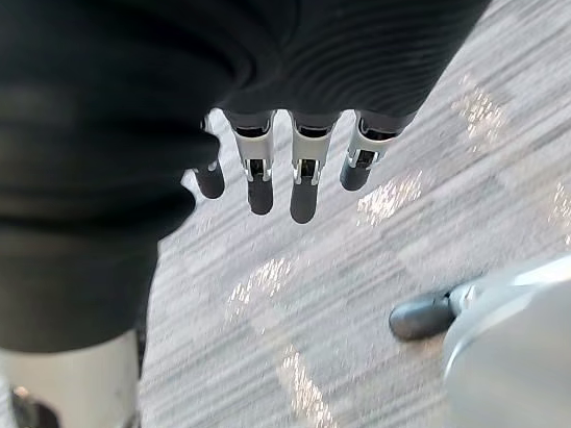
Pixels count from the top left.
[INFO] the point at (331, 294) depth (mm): 577
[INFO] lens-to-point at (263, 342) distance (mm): 604
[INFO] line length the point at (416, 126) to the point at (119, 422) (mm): 626
